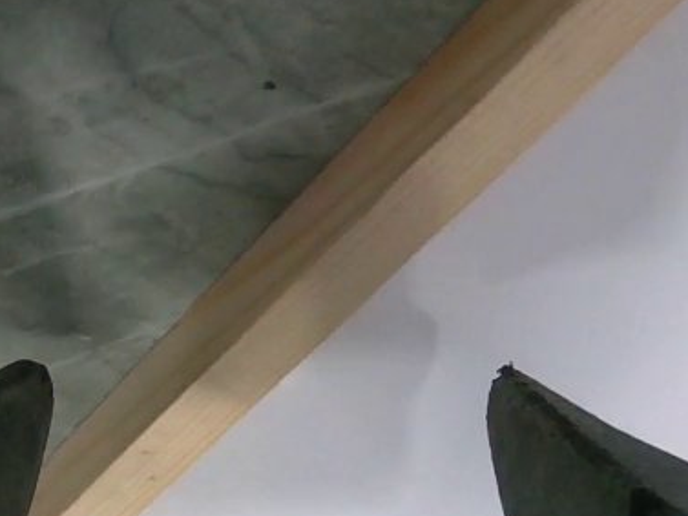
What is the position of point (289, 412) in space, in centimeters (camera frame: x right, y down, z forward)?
(-1.3, 3.8, 19.0)

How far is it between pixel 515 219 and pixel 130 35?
3.50 inches

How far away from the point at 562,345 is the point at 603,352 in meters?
0.01

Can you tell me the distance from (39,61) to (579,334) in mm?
140

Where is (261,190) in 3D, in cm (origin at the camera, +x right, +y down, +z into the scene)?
(-1.6, -1.3, 15.2)

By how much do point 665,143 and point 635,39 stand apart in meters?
0.05

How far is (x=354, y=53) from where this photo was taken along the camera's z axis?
0.14 meters

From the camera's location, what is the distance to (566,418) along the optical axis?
0.370 feet

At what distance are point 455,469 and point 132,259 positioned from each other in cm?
11.4

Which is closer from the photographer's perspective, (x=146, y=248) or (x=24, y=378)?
(x=24, y=378)

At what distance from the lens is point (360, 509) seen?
220mm

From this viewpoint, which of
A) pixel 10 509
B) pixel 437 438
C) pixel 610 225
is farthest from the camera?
pixel 437 438

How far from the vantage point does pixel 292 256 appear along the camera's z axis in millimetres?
146

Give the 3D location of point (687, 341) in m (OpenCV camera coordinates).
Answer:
(0.090, 0.022, 0.212)

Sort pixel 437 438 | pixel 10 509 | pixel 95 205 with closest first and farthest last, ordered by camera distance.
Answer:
pixel 10 509 < pixel 95 205 < pixel 437 438

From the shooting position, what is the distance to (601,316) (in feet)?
0.65

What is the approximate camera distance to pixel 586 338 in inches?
7.90

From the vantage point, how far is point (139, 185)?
14.5cm

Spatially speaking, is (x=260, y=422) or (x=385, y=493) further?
(x=385, y=493)

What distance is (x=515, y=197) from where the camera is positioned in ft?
0.56

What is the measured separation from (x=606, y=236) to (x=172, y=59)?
105 millimetres

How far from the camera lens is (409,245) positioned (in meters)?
0.14
